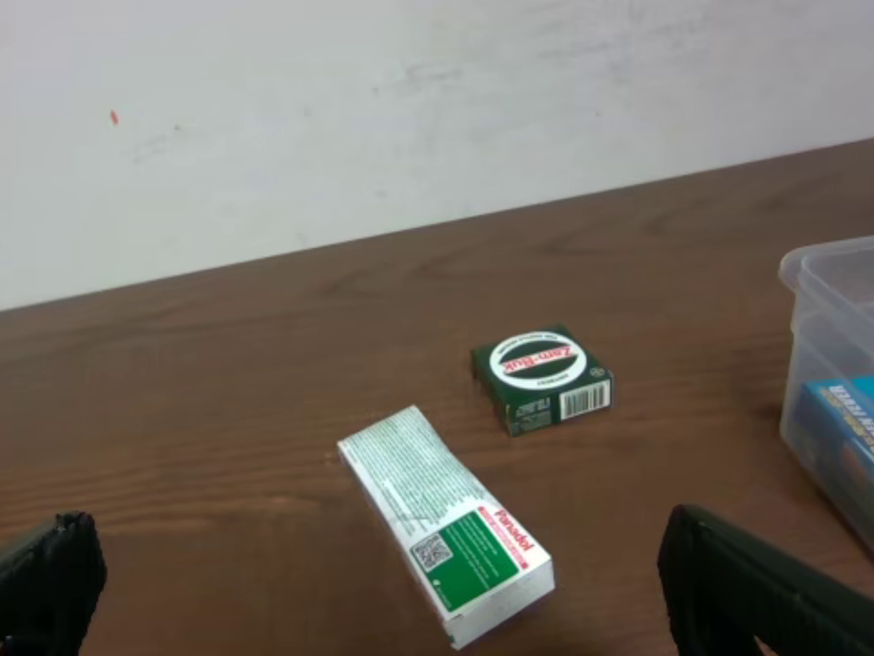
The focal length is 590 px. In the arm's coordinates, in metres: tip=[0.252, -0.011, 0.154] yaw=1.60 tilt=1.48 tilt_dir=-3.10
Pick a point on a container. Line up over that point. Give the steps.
Container: pixel (862, 429)
Going straight down, the gripper lands: below the picture
Gap right in the picture ≈ 0.189 m
Gap up in the picture ≈ 0.122 m
Picture right, in the arm's axes = (cos(yaw), sin(yaw)) = (cos(1.60), sin(1.60)) = (-0.029, 1.000)
Picture up, in the arm's axes = (-sin(yaw), cos(yaw)) = (-1.000, -0.029)
Move = gap right · picture right + gap up · picture up = 0.189 · (-0.029, 1.000) + 0.122 · (-1.000, -0.029) = (-0.127, 0.185) m
Target = tip + move = (0.252, -0.011) + (-0.127, 0.185) = (0.125, 0.174) m
Length of the move = √((-0.127)² + 0.185²) = 0.224 m
Already lined up (within 0.02 m)? 0.224 ≥ 0.02, so no
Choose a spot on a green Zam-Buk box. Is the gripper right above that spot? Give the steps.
Green Zam-Buk box: pixel (547, 381)
Going straight down, the gripper lands: below the picture
Gap right in the picture ≈ 0.082 m
Gap up in the picture ≈ 0.208 m
Picture right, in the arm's axes = (cos(yaw), sin(yaw)) = (cos(1.60), sin(1.60)) = (-0.029, 1.000)
Picture up, in the arm's axes = (-sin(yaw), cos(yaw)) = (-1.000, -0.029)
Move = gap right · picture right + gap up · picture up = 0.082 · (-0.029, 1.000) + 0.208 · (-1.000, -0.029) = (-0.210, 0.076) m
Target = tip + move = (0.252, -0.011) + (-0.210, 0.076) = (0.042, 0.065) m
Length of the move = √((-0.210)² + 0.076²) = 0.223 m
Lined up (within 0.02 m)? 0.223 ≥ 0.02, so no
